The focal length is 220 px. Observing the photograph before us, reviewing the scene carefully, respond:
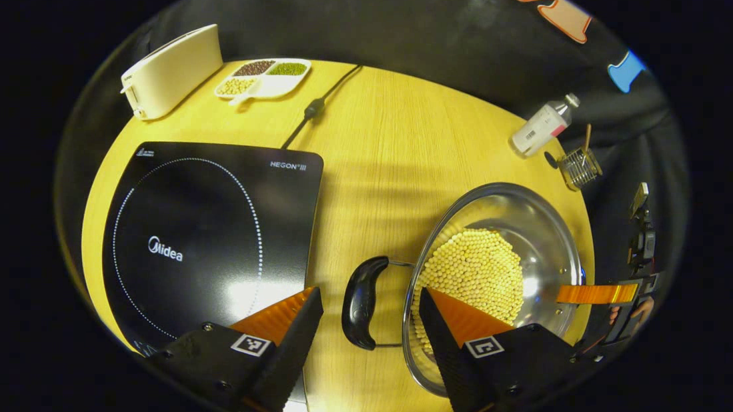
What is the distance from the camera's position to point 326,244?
204 mm

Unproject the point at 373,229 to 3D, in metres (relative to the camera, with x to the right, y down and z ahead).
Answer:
(0.007, 0.028, 0.218)

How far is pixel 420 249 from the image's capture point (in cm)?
22.0

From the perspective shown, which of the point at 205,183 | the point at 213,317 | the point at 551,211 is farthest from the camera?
the point at 551,211

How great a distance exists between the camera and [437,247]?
0.212 metres

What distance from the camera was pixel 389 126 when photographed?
285 millimetres

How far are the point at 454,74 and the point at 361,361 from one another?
546 millimetres

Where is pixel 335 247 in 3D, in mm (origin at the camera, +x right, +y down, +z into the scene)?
(-30, 46, 204)

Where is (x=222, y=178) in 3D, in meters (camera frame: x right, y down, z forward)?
(-0.129, -0.027, 0.159)

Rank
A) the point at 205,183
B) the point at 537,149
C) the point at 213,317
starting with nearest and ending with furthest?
the point at 213,317
the point at 205,183
the point at 537,149

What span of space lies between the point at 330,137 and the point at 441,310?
0.243m

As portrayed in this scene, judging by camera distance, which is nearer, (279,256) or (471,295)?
(279,256)

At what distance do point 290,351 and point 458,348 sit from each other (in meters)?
0.078

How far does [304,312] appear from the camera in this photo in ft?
0.352

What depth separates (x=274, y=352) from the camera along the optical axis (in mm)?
64

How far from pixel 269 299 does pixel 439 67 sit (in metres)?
0.489

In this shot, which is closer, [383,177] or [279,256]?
[279,256]

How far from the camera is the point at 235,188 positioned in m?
0.159

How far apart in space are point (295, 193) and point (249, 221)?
1.84 inches

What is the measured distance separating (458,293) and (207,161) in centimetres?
30.0

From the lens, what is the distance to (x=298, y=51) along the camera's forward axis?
0.307 metres

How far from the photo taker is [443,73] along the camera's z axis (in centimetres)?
33.5

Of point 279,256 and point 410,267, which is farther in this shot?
point 410,267
